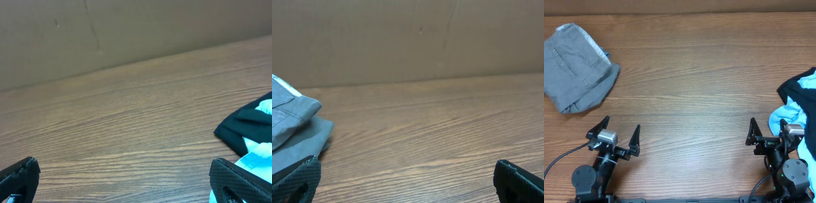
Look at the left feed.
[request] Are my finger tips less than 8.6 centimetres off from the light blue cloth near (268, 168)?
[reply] No.
